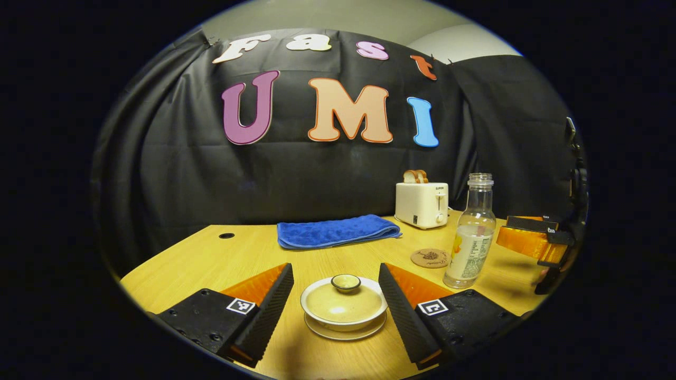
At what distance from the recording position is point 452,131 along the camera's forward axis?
0.687 meters

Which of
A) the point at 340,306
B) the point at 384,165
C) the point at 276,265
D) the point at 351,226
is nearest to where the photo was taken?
the point at 340,306

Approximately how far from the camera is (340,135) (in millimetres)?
606

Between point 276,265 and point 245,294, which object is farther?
point 276,265

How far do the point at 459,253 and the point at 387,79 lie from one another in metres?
0.839

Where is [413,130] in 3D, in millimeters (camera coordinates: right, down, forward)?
(350, -330, 662)

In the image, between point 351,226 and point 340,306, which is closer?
point 340,306

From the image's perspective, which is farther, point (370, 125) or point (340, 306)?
point (370, 125)

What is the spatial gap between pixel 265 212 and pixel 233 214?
0.132 m

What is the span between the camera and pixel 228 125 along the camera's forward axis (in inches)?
19.88

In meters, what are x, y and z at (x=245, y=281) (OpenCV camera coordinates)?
(-0.068, 0.074, 0.097)

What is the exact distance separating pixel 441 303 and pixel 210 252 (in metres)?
0.455

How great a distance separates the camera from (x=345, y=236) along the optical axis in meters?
0.423

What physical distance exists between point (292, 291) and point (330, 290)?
0.364 feet

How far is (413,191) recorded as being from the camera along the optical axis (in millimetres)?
514

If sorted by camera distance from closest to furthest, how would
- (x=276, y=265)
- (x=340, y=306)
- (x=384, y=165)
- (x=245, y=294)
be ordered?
1. (x=245, y=294)
2. (x=340, y=306)
3. (x=276, y=265)
4. (x=384, y=165)

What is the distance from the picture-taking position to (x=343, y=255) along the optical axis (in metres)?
0.346

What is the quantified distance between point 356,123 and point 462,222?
1.850 ft

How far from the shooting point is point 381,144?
0.642m

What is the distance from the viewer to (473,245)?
15.4cm

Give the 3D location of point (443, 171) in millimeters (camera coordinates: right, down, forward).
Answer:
(523, -123, 702)

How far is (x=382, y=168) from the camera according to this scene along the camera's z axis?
0.651 m

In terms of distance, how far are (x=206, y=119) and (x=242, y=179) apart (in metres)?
0.350
